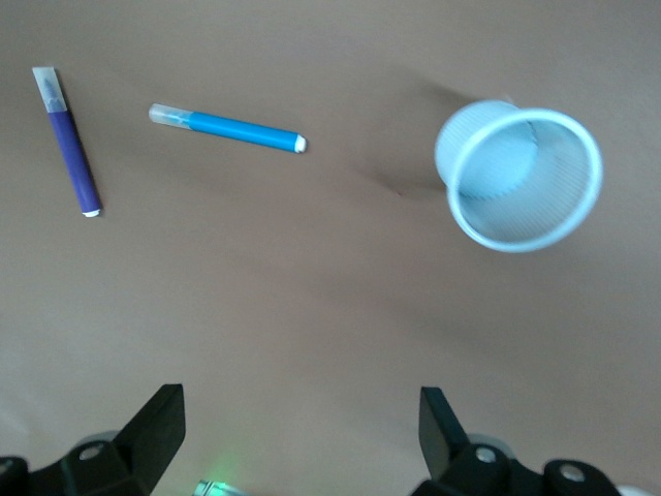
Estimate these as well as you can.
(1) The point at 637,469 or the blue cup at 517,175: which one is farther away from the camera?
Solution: The point at 637,469
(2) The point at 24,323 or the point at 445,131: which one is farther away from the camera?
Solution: The point at 24,323
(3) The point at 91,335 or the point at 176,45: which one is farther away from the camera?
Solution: The point at 91,335
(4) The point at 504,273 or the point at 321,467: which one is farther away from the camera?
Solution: The point at 321,467
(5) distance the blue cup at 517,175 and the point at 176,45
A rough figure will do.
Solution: ~301 millimetres
